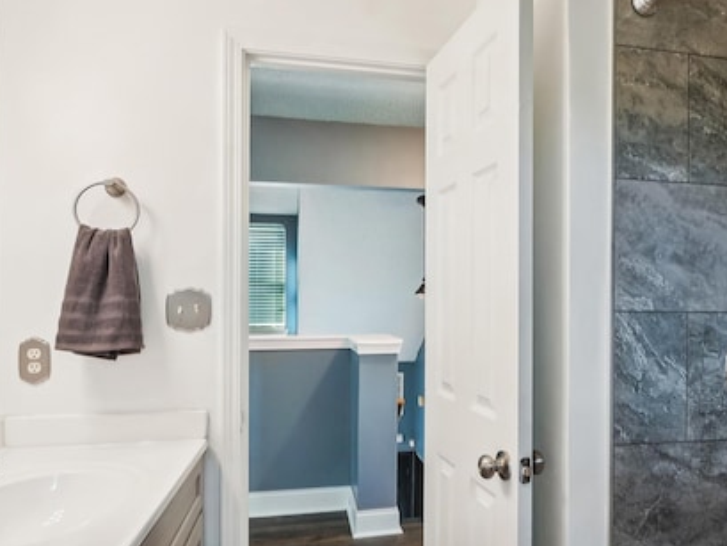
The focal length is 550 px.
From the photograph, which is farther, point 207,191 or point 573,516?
point 207,191

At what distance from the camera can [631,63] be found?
122 centimetres

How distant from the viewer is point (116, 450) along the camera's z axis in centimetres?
159

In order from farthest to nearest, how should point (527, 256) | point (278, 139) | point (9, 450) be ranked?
point (278, 139)
point (9, 450)
point (527, 256)

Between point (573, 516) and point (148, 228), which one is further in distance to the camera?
point (148, 228)

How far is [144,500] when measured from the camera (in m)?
1.18

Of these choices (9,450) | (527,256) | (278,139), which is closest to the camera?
(527,256)

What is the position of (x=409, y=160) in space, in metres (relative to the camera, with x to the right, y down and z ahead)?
(0.29, -0.68, 3.33)

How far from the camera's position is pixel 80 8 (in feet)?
5.68

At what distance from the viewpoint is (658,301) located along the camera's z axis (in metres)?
1.22

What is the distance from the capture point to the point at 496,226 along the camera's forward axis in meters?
1.30

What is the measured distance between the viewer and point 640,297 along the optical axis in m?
1.21

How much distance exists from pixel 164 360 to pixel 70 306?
0.97 ft

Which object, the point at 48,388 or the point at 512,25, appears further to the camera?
the point at 48,388

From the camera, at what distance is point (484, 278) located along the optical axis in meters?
1.37

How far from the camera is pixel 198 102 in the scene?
176 cm

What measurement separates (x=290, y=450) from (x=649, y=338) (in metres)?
2.58

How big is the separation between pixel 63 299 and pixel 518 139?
136cm

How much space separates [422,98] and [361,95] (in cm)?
32

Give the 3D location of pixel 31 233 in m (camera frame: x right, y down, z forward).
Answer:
(-0.96, -0.11, 1.71)

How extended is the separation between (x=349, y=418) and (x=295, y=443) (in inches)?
13.7

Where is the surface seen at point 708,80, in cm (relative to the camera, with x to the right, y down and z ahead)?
(84, -47, 125)

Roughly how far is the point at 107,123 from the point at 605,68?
4.65 ft
